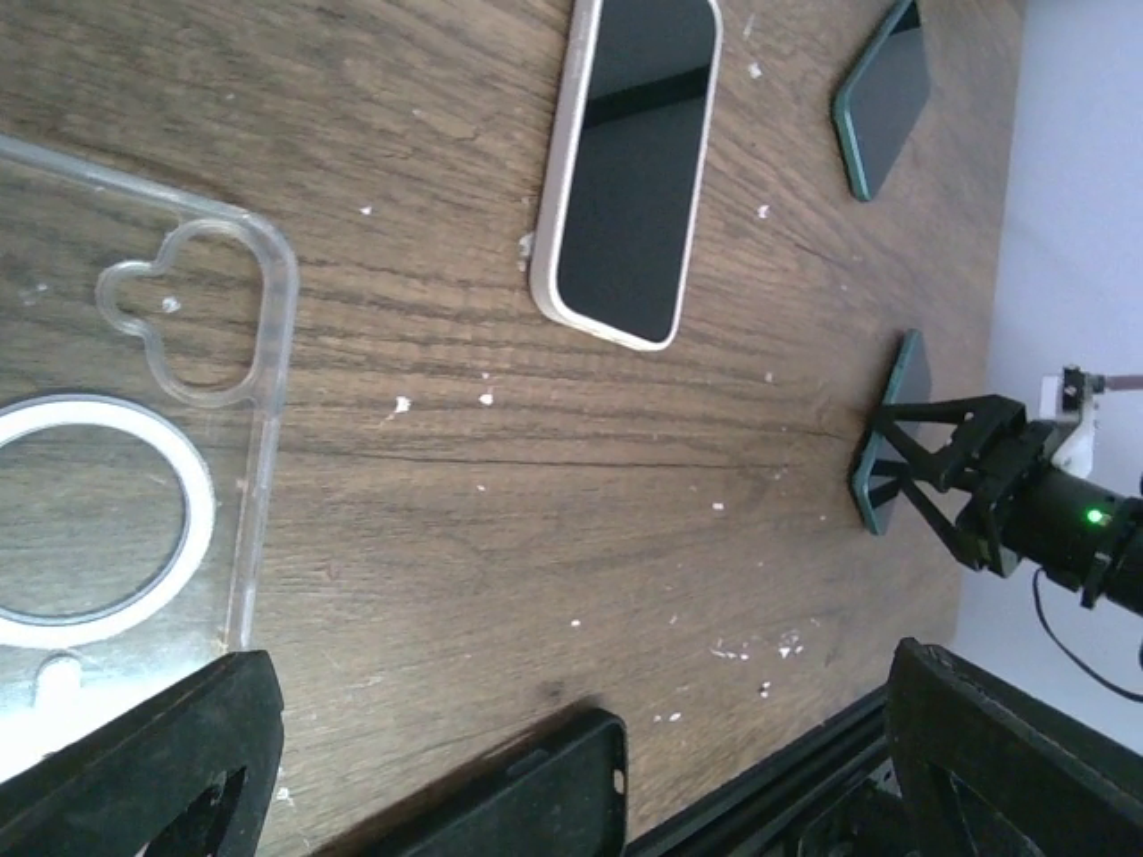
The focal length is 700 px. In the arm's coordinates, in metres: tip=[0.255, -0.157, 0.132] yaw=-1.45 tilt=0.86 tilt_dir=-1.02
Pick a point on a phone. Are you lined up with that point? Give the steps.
Phone: at (640, 63)
Where the gripper would land, going straight down: (233, 537)
Error right in the image: about 0.150 m
Error up in the image: about 0.154 m
Image right, in the arm's axes = (cos(yaw), sin(yaw)) = (cos(-1.45), sin(-1.45)) = (0.121, -0.993)
Image up, in the arm's axes = (-sin(yaw), cos(yaw)) = (0.993, 0.121)
Move = error right * image right + error up * image up = 0.150 * (0.121, -0.993) + 0.154 * (0.993, 0.121) = (0.171, -0.130) m
Goal = tip + move = (0.255, -0.157) + (0.171, -0.130) = (0.426, -0.287) m
Length of the move = sqrt(0.171^2 + (-0.130)^2) = 0.215 m
Lined up (within 0.02 m)? 0.215 >= 0.02, so no
